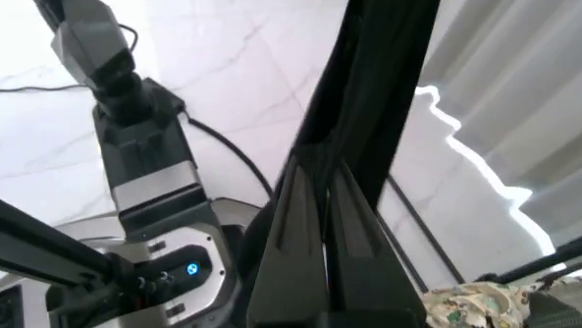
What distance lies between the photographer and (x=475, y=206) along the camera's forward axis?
1265 mm

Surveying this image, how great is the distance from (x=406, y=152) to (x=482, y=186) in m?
0.334

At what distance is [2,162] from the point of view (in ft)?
3.335

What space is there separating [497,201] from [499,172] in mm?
143

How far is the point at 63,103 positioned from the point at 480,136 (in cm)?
160.2

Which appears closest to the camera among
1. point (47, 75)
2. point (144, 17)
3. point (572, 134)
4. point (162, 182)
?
point (162, 182)

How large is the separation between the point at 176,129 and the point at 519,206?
4.019 feet

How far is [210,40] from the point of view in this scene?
155.2cm

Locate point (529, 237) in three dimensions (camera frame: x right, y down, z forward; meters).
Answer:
(0.913, 0.280, 1.208)

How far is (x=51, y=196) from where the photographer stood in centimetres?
97.3

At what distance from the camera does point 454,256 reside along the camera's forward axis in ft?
3.750

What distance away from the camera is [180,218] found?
0.546 metres

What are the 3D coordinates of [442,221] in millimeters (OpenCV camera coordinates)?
(578, 219, 1215)

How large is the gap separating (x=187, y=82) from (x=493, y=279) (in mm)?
1398

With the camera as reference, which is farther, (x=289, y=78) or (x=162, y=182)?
(x=289, y=78)

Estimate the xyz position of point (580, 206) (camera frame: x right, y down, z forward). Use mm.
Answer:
(910, 135, 993)

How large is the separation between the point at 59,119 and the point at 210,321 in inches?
41.48

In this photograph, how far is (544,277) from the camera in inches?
24.95

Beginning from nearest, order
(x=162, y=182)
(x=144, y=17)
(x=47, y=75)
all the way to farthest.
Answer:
(x=162, y=182)
(x=47, y=75)
(x=144, y=17)

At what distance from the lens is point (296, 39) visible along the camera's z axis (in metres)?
1.654

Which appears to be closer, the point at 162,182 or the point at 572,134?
the point at 162,182

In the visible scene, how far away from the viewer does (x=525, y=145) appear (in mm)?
1100

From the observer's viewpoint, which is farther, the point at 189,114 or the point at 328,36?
the point at 328,36
